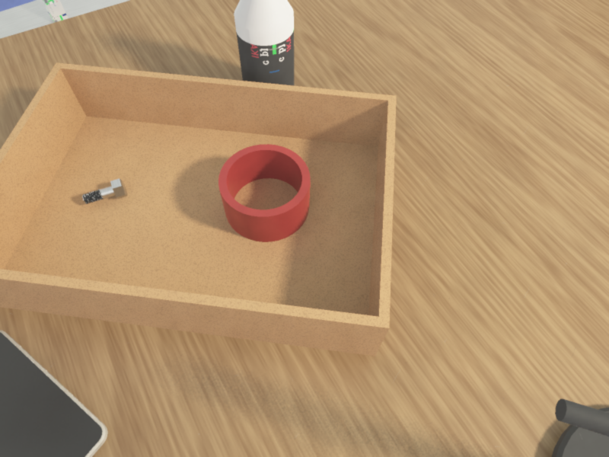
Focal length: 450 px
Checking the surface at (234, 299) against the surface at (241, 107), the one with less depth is the surface at (234, 299).
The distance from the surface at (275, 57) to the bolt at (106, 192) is 23.5 centimeters.
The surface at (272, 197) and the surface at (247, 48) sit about 16.6 centimeters from each other.
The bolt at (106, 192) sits 48.1 centimeters from the camera.
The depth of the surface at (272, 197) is 49.7 centimeters.
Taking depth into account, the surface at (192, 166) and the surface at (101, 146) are 11.6 centimeters apart.
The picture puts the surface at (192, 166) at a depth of 51.9 centimeters.
